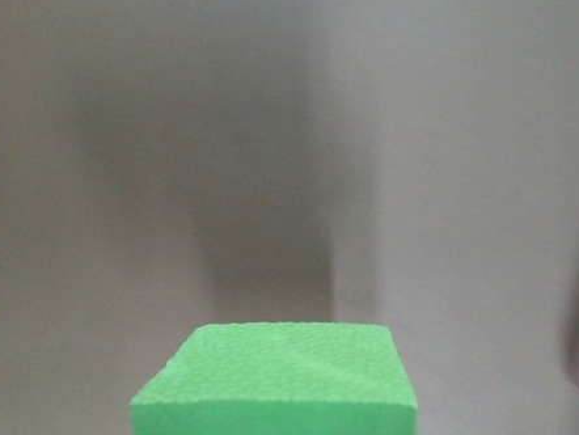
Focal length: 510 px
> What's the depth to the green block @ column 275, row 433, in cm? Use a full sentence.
Measured from the camera, the green block @ column 275, row 433 is 11.8 centimeters away.
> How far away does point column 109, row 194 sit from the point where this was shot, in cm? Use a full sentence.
In this image, the depth of point column 109, row 194 is roughly 26.3 centimeters.
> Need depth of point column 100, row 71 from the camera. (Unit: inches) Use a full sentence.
The estimated depth of point column 100, row 71 from the camera is 10.4 inches.
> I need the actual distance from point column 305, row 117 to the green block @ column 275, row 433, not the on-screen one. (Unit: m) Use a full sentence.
The segment joining point column 305, row 117 and the green block @ column 275, row 433 has a length of 0.171 meters.
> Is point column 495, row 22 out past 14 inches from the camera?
nope
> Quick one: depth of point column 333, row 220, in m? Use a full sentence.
The estimated depth of point column 333, row 220 from the camera is 0.253 meters.
